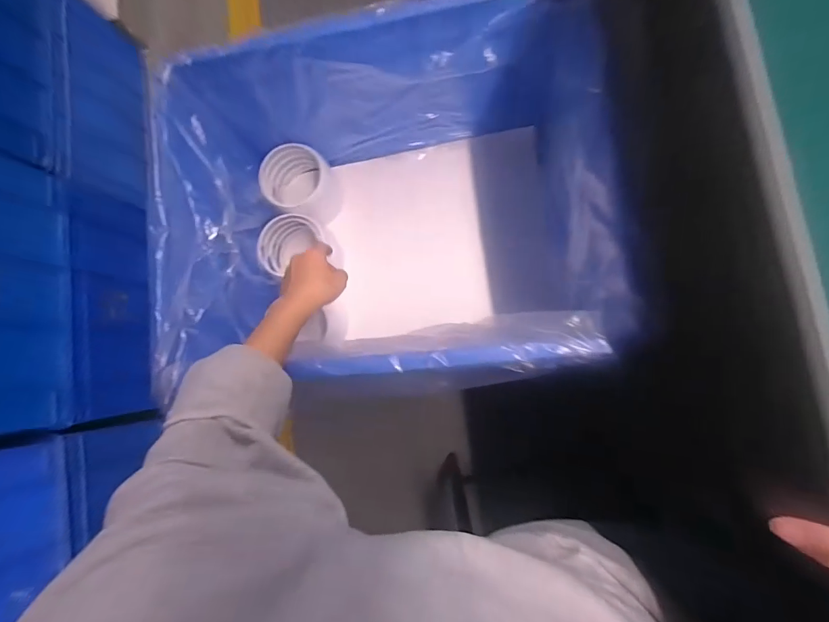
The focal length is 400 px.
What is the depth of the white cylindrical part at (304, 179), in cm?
69.7
